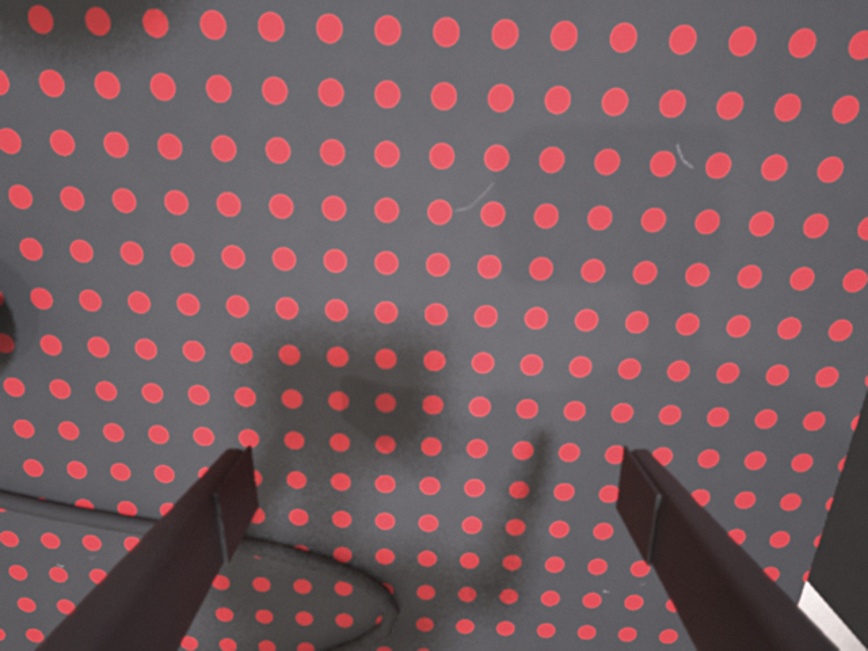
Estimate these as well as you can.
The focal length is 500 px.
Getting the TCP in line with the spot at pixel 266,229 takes 0.050m to the left and 0.048m up.
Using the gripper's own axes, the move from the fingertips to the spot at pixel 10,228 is 0.128m to the left, 0.048m up and 0.055m forward.
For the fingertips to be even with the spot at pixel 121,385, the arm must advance 0.055m.
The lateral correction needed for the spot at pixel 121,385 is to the left.
